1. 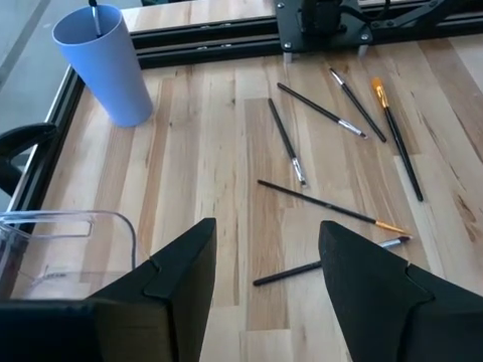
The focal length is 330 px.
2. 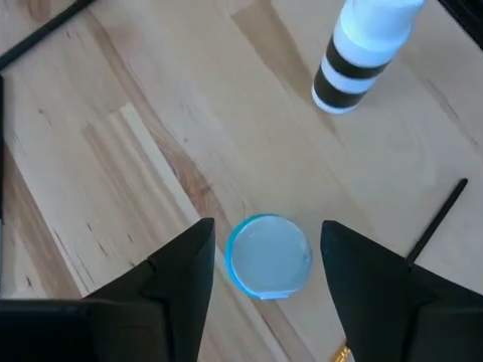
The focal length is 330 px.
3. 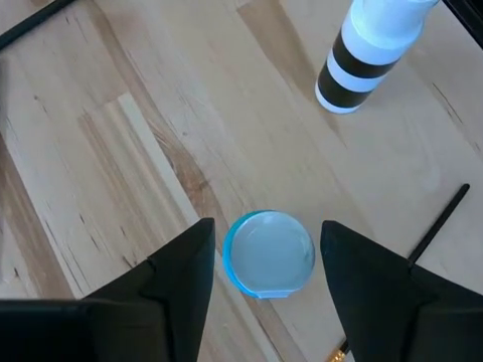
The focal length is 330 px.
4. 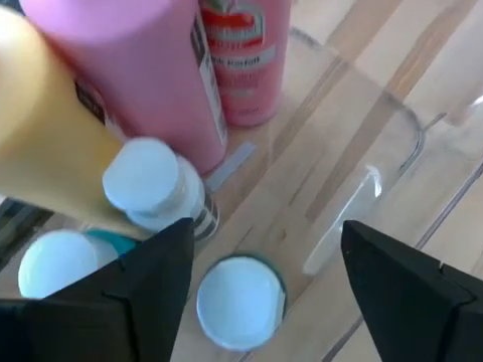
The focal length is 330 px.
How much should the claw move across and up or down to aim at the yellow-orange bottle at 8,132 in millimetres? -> Left by 70 mm, then up by 39 mm.
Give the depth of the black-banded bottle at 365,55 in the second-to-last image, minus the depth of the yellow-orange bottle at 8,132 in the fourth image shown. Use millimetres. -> 70 mm.
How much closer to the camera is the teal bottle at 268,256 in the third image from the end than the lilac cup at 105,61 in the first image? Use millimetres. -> 229 mm.
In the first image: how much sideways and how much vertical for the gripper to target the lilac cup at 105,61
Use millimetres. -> Left by 157 mm, then up by 60 mm.
